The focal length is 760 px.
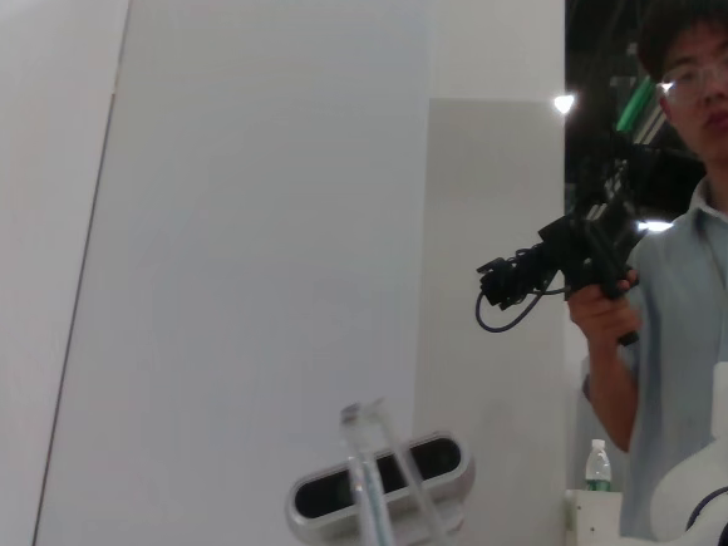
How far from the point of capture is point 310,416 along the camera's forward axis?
82.2 centimetres

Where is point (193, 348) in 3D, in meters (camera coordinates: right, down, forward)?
(-0.184, 0.082, 0.829)

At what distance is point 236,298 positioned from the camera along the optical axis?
0.846 metres

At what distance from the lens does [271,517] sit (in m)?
0.791

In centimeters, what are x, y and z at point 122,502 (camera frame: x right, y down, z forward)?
(-24.6, 23.4, 78.5)

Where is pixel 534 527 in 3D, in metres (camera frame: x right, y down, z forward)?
(0.379, 0.569, 1.720)

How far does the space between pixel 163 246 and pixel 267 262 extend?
11.6 centimetres

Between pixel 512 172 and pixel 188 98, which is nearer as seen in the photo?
pixel 188 98

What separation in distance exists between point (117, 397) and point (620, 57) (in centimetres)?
447.8

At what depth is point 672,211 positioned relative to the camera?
1.249 metres

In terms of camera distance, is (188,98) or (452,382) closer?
(188,98)

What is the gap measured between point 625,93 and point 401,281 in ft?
14.336

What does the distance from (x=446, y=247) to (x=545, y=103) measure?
1.533 feet

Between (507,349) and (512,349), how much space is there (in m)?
0.012

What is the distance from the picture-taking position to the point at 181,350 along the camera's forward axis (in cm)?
82.7

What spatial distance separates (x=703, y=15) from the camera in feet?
3.057

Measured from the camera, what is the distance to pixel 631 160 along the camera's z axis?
1.289 meters

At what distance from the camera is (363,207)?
885 mm

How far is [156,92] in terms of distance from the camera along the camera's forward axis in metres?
0.896

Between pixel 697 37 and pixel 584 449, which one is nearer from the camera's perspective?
pixel 697 37

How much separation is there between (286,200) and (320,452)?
0.286 meters
